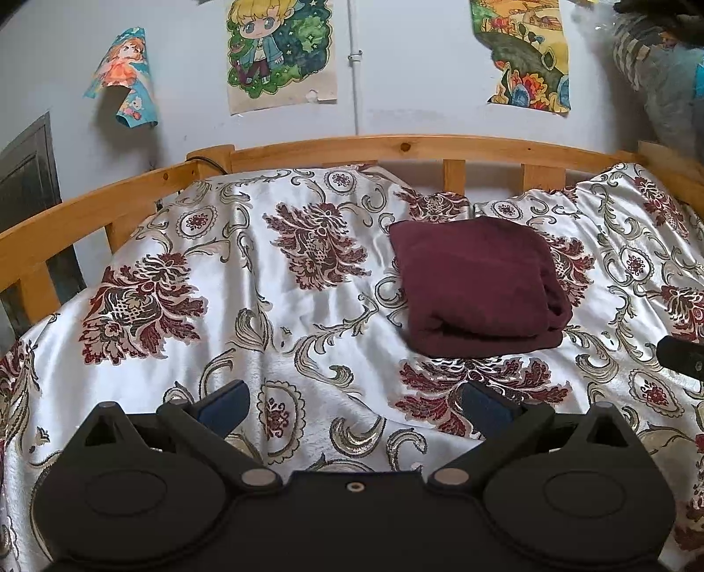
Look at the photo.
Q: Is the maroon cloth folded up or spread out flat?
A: Folded up
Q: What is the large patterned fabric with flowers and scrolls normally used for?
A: Covering a bed
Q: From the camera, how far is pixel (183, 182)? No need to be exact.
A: 573 millimetres.
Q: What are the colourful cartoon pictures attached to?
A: The wall
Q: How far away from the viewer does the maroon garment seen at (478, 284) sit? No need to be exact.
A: 328 millimetres.
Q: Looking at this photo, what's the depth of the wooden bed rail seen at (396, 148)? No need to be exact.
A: 631 millimetres.
